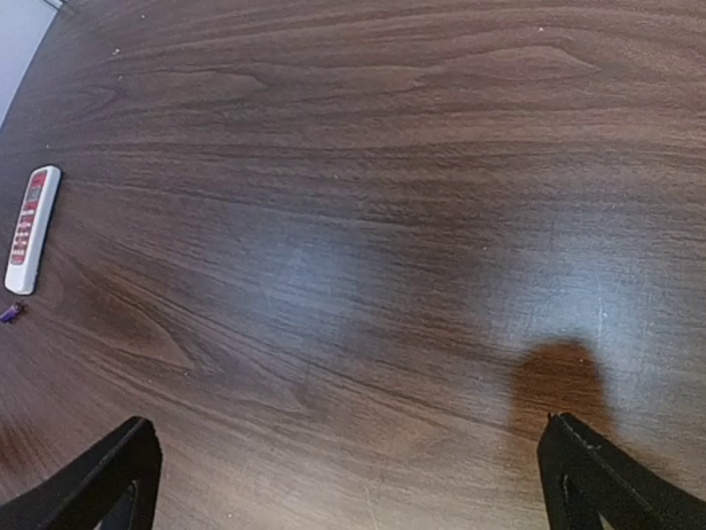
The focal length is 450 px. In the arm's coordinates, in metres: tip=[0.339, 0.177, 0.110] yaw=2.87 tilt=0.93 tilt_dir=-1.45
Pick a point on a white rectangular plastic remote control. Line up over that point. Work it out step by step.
White rectangular plastic remote control: at (30, 237)
Where the gripper would land: (460, 420)
Gap right in the image: about -0.389 m
Gap up in the image: about 0.141 m
Image right, in the arm's axes = (cos(yaw), sin(yaw)) = (cos(2.87), sin(2.87)) = (-0.963, 0.268)
Image up, in the arm's axes = (-sin(yaw), cos(yaw)) = (-0.268, -0.963)
Move = gap right * image right + gap up * image up = -0.389 * (-0.963, 0.268) + 0.141 * (-0.268, -0.963) = (0.337, -0.240) m
Target = tip + move = (0.339, 0.177) + (0.337, -0.240) = (0.676, -0.063) m
Length of the move = sqrt(0.337^2 + (-0.240)^2) = 0.414 m
Lined up already (within 0.02 m)? 0.414 >= 0.02, so no
